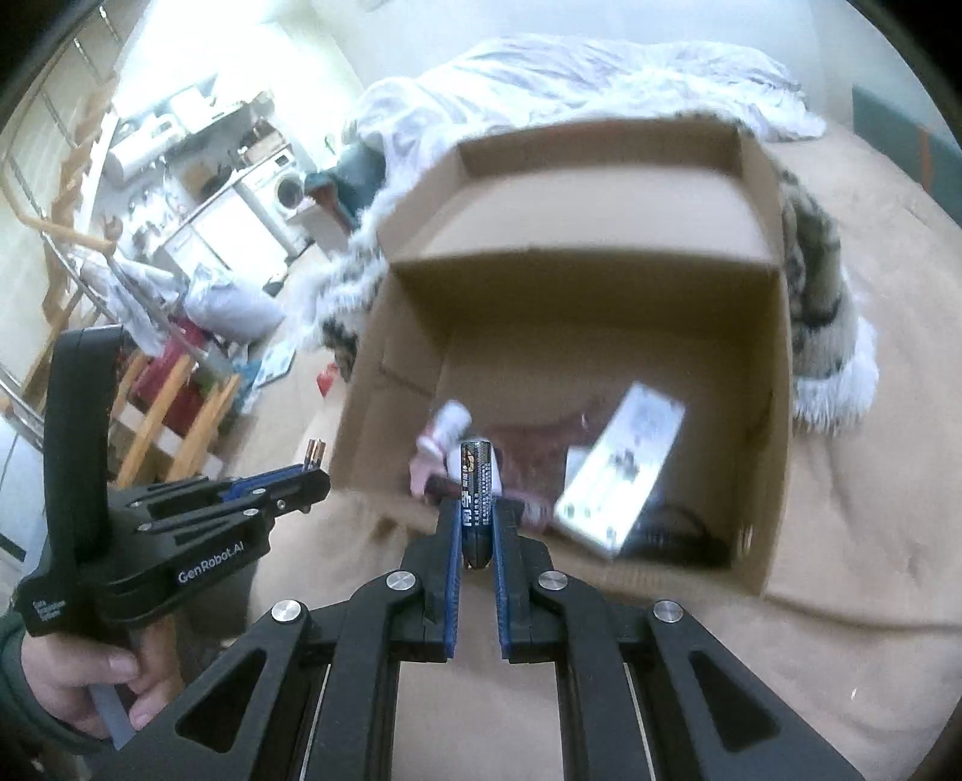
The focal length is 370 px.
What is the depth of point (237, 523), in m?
0.115
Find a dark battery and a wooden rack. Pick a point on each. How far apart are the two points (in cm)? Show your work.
Dark battery: at (477, 487), depth ≈ 11.7 cm
Wooden rack: at (162, 415), depth ≈ 113.0 cm
Offset in the image plane ≈ 133.0 cm
Depth offset = 113.0 − 11.7 = 101.3 cm
Total distance = √(offset in the image plane² + depth offset²) = √(133.0² + 101.3²) = 167.2 cm
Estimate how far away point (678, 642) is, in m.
0.055
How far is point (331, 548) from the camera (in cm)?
32.5
